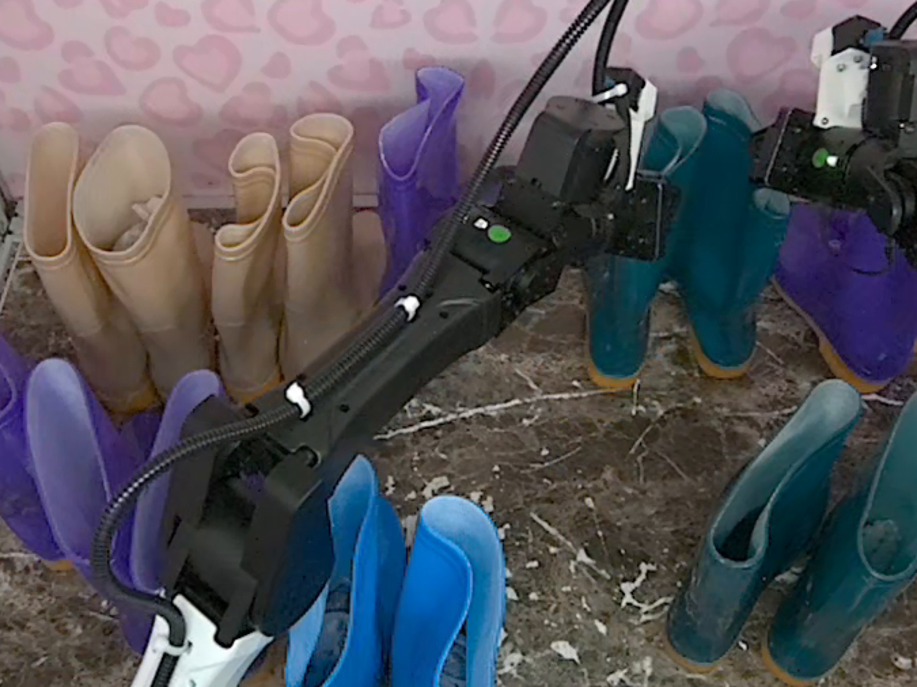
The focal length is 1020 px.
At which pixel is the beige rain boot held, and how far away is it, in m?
(250, 250), 0.847 m
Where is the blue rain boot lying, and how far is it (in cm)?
(447, 588), 65.6 cm
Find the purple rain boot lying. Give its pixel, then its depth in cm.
(419, 148), 89.9 cm
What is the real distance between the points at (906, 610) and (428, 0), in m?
0.746
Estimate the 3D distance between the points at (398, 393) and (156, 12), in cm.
63.7
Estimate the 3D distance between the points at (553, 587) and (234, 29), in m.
0.659
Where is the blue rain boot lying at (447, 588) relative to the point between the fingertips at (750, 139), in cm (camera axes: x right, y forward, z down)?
-27.7, -25.7, 32.8
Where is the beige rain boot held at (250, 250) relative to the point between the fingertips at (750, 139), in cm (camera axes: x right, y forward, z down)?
-43.7, -6.7, 10.3
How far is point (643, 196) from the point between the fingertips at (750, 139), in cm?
18.2
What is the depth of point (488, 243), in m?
0.683
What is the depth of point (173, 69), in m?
1.129
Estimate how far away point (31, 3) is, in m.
1.069
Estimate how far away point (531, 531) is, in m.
0.957
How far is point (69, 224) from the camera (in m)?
0.851
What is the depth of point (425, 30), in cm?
109.6
